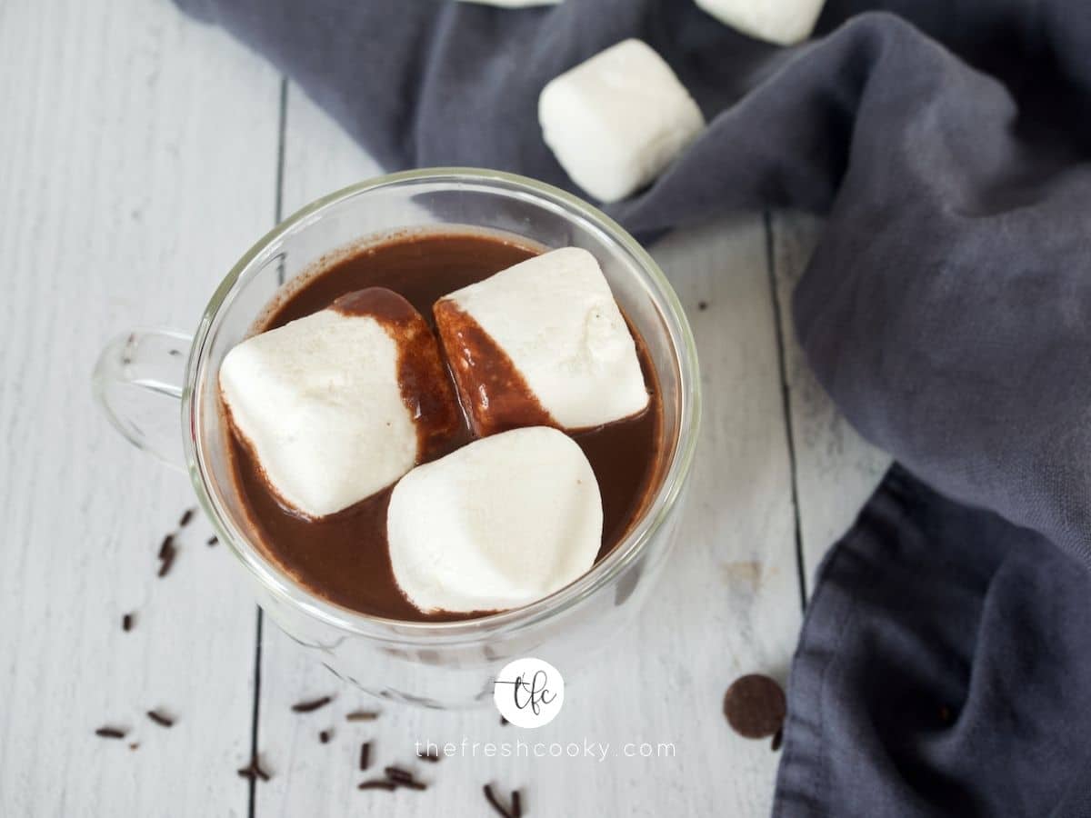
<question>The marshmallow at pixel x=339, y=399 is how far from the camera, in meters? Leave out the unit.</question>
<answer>0.313</answer>
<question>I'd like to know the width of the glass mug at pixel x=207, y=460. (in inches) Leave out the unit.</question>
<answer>3.9</answer>
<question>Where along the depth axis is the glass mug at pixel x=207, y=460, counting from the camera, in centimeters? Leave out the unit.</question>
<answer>32.4</answer>
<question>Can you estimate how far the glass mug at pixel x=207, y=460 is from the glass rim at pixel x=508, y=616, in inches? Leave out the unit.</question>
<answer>2.5</answer>
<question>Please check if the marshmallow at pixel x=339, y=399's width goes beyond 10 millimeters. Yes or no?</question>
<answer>Yes.</answer>
